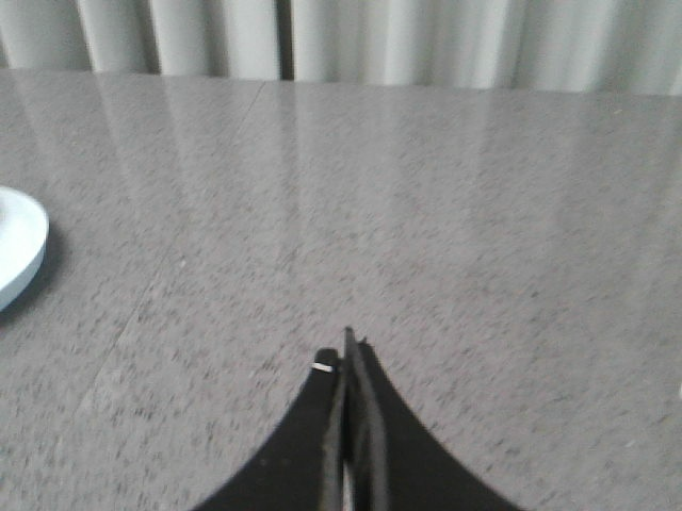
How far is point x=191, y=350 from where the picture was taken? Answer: approx. 27.7 cm
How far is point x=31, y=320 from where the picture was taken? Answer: approx. 29.4 cm
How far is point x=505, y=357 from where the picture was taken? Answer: approx. 28.0 cm
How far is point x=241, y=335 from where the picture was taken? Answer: approx. 28.7 cm
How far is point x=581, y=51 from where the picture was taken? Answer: approx. 65.7 cm
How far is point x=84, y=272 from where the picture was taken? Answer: approx. 33.2 cm
